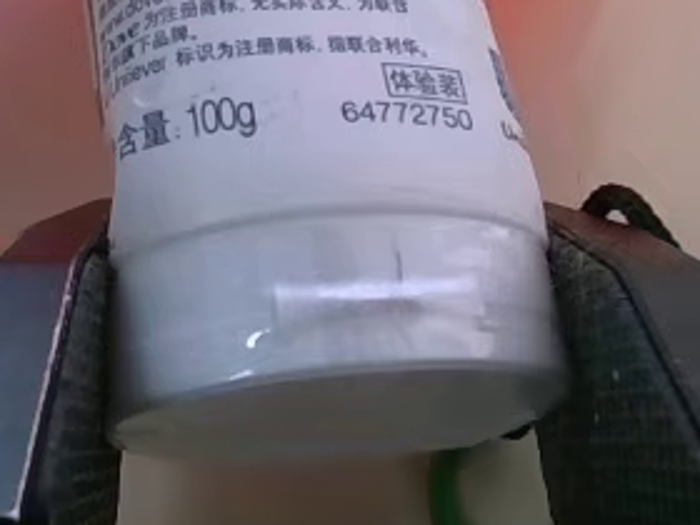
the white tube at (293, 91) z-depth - 75 millimetres.
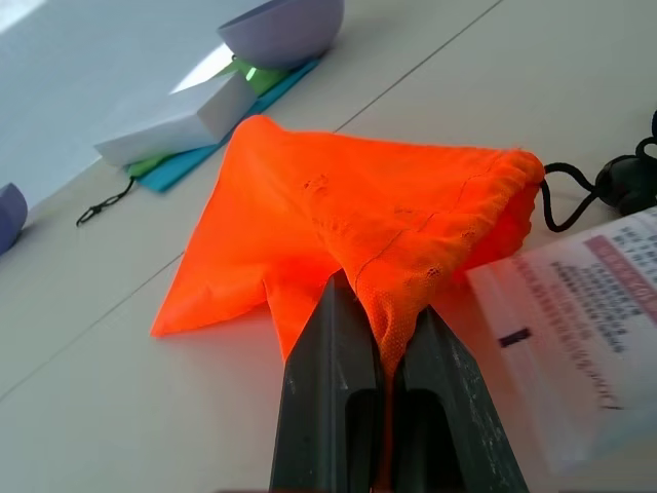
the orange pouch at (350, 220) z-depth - 99 millimetres.
